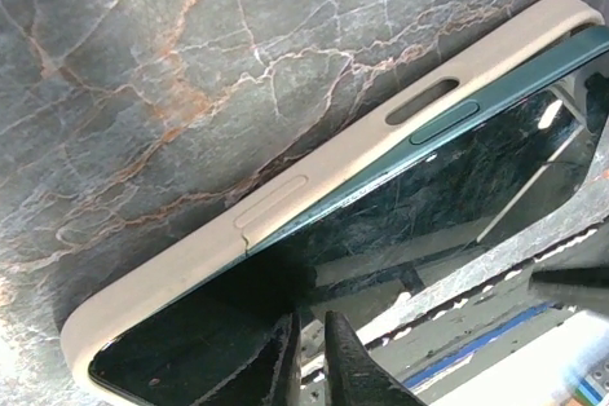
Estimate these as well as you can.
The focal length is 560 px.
the beige phone case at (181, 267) fingertip range	4 cm
